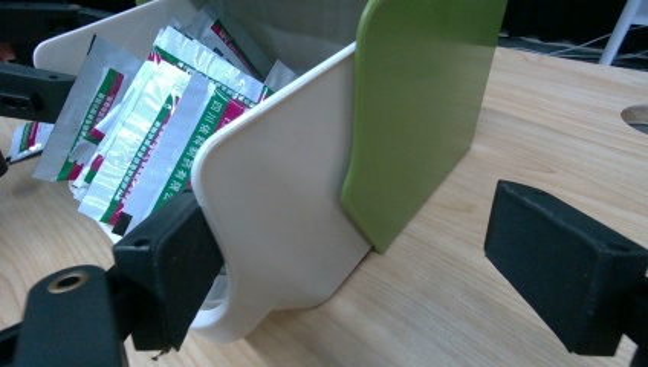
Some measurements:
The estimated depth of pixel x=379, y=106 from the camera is 114 millimetres.
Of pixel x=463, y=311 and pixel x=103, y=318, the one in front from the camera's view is pixel x=103, y=318.
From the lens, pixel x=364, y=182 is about 128 millimetres away.
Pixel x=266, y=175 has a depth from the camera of 86 millimetres.
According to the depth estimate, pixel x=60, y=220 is 226 millimetres from the camera.
